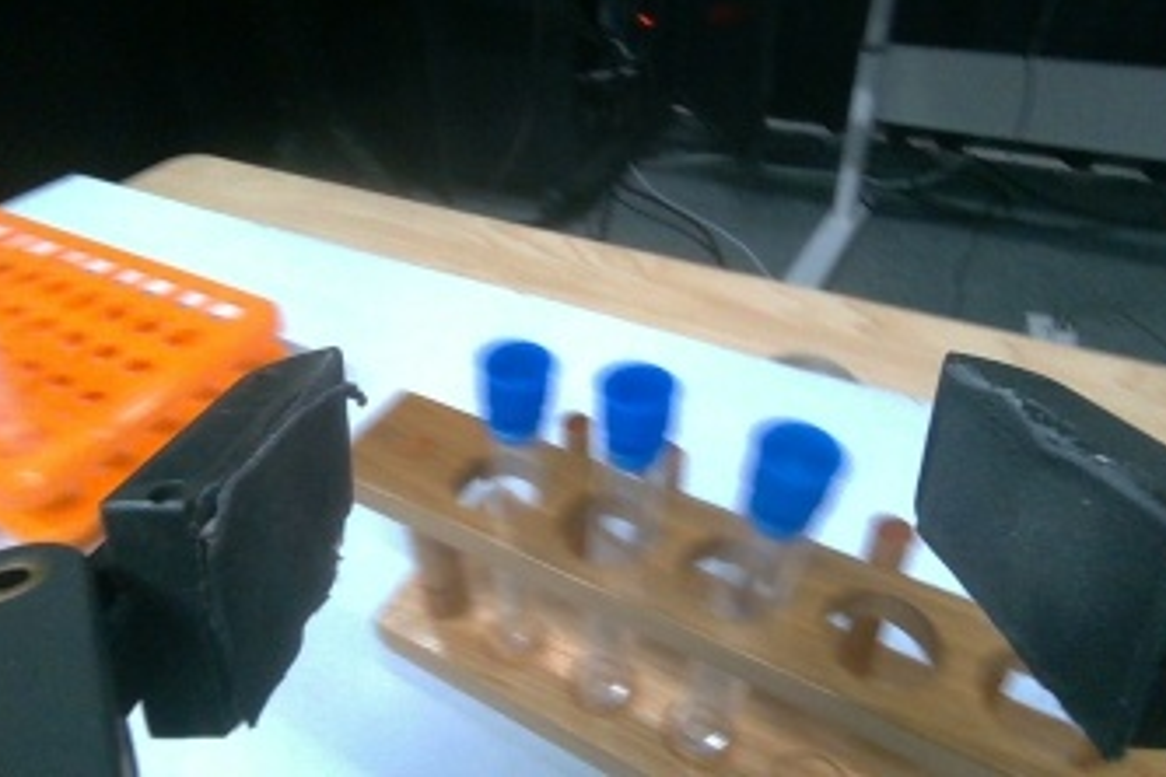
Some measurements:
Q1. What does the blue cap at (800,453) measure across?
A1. Measured across, the blue cap at (800,453) comes to 12 mm.

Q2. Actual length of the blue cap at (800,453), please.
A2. The maximum extent of the blue cap at (800,453) is roughly 21 mm.

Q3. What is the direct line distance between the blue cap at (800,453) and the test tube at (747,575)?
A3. The 3D distance between the blue cap at (800,453) and the test tube at (747,575) comes to 34 mm.

